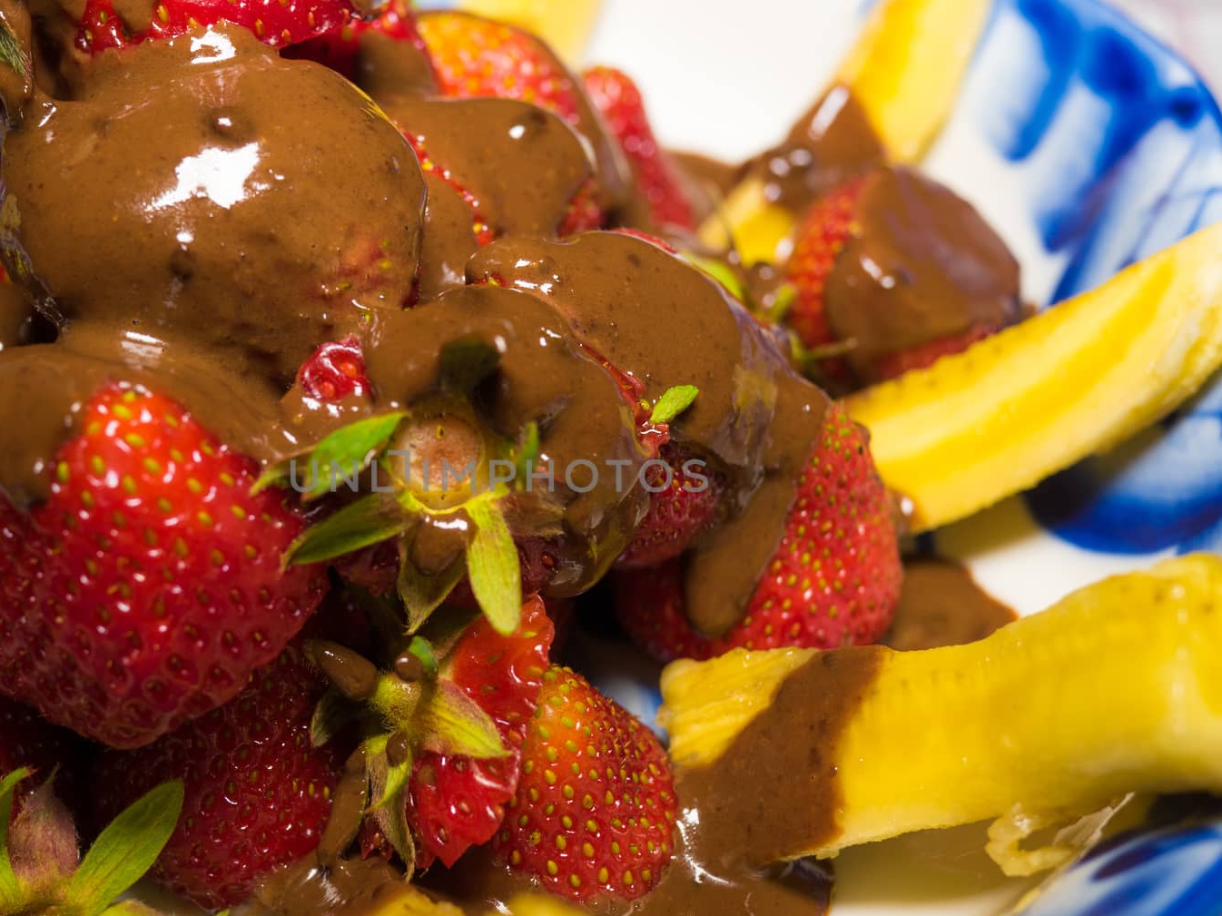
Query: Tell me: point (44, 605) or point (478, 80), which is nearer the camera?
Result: point (44, 605)
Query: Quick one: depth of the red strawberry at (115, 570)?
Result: around 150 millimeters
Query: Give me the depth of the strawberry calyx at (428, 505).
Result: around 157 millimeters
